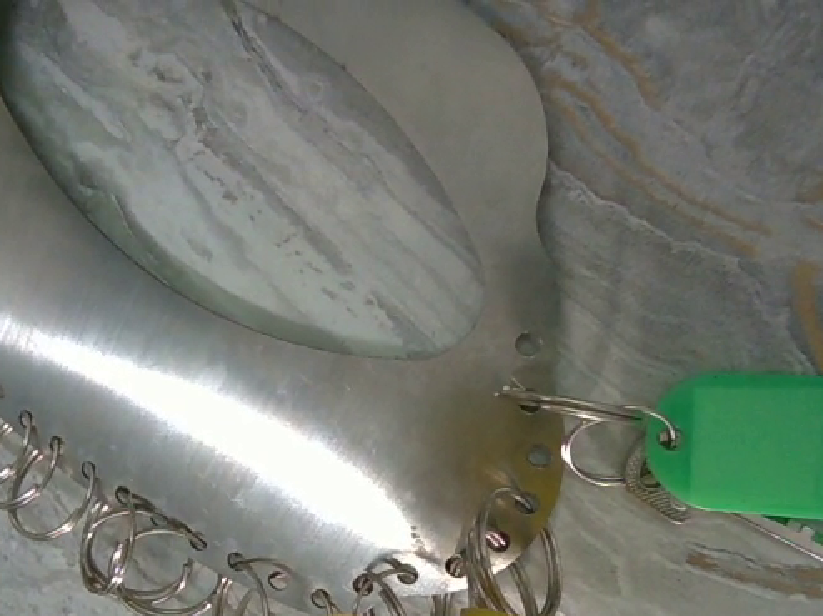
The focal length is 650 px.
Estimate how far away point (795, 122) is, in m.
0.096
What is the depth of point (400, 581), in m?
0.127
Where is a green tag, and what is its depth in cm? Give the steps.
Pixel: (793, 452)
Opposite edges: (788, 519), (793, 376)
Size in the image = sqrt((793 - 788)^2 + (519 - 376)^2) = 143 px
Real size ≈ 2.2 cm
Depth = focal length * real size / size in the image = 650 * 2.2 / 143 = 10.0 cm
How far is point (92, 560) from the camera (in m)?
0.151
